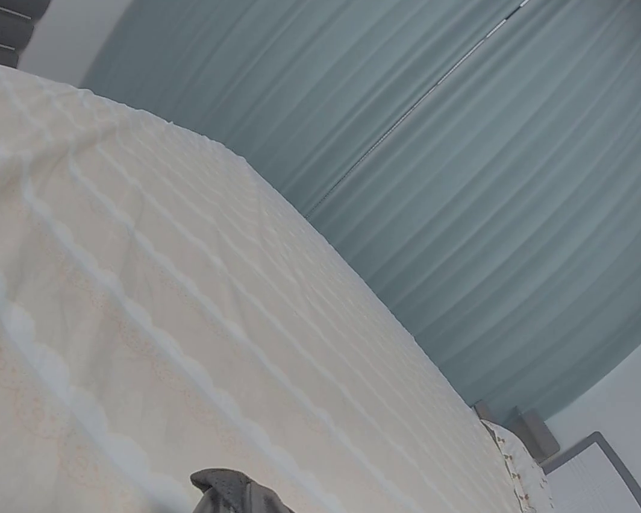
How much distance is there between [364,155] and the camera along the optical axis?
4.749ft

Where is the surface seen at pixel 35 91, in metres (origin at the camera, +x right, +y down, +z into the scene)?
(-0.358, -0.255, 0.299)

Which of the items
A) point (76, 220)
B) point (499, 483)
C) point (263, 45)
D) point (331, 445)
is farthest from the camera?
point (263, 45)

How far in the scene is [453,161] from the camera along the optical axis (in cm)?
141.3

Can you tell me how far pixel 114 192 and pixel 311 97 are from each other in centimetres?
135.6

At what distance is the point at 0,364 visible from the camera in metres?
0.08

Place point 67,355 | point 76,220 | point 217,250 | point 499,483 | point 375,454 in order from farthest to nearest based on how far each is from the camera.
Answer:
point 499,483
point 217,250
point 375,454
point 76,220
point 67,355

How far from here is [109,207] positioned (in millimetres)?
248

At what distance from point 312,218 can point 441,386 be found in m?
0.91

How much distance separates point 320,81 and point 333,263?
979mm

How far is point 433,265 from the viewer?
147.2 centimetres

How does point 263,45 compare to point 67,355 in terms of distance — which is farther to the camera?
point 263,45

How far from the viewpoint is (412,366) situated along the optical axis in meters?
0.78

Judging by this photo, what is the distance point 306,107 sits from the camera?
4.752ft

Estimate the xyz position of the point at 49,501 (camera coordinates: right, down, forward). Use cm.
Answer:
(-9.7, 8.8, 6.2)

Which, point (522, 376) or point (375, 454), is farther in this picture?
point (522, 376)

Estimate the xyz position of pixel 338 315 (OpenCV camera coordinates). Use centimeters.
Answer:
(3.2, 10.1, 54.6)

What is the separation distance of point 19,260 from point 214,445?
162 mm

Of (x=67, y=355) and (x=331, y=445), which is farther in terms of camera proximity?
(x=331, y=445)

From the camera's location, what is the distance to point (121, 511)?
0.08 m

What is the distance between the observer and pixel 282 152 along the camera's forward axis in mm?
1484

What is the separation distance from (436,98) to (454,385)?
53.78 inches

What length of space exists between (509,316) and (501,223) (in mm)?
445
